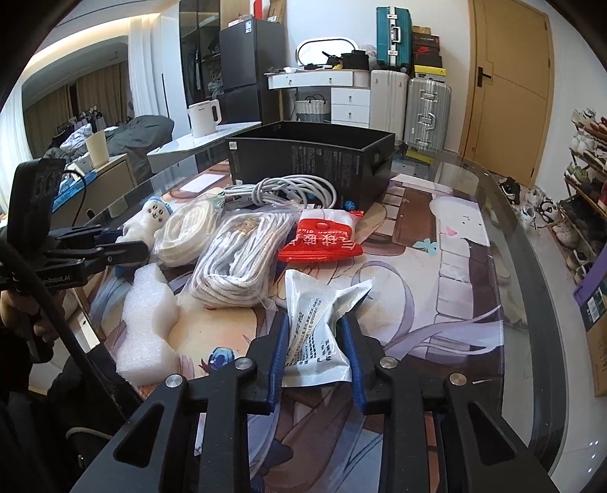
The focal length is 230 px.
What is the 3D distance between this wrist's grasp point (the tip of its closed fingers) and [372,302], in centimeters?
4.6

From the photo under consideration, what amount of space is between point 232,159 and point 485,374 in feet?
1.063

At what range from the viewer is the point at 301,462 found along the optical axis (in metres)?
0.081

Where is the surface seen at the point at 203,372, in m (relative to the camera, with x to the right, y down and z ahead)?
(-0.065, 0.065, 0.115)

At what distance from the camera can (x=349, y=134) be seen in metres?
0.273

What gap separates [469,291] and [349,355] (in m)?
0.131

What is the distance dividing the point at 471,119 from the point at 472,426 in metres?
2.486

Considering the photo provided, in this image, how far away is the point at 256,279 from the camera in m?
0.142

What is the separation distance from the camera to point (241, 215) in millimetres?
193

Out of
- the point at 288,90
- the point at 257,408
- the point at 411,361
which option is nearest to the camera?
the point at 257,408

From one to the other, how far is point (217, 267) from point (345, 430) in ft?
0.412

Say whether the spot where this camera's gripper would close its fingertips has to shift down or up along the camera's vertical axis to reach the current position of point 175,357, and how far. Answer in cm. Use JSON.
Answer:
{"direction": "down", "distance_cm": 1.9}

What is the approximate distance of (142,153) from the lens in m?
1.257

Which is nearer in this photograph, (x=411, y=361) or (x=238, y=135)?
(x=411, y=361)

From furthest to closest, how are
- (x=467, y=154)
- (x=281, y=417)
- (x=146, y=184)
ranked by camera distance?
(x=467, y=154), (x=146, y=184), (x=281, y=417)

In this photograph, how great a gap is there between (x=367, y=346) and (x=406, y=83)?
197.7 centimetres

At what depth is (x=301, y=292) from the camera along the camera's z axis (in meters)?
0.129

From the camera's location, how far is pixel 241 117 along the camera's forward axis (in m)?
2.049

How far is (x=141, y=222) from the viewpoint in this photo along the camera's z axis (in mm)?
185

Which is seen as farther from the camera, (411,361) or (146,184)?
(146,184)

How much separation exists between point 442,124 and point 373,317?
1880 millimetres

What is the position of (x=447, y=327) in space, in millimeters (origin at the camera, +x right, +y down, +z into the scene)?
(90, 44, 135)

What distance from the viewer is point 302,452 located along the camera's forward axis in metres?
0.085

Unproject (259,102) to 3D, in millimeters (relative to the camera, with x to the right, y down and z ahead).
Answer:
(-549, -1578, 1848)

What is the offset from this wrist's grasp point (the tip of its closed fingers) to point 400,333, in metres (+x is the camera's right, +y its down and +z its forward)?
(0.053, 0.008, 0.006)

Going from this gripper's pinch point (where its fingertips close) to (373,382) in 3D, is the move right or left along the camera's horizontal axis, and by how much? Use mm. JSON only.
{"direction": "right", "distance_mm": 18}

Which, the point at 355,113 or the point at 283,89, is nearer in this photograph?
the point at 355,113
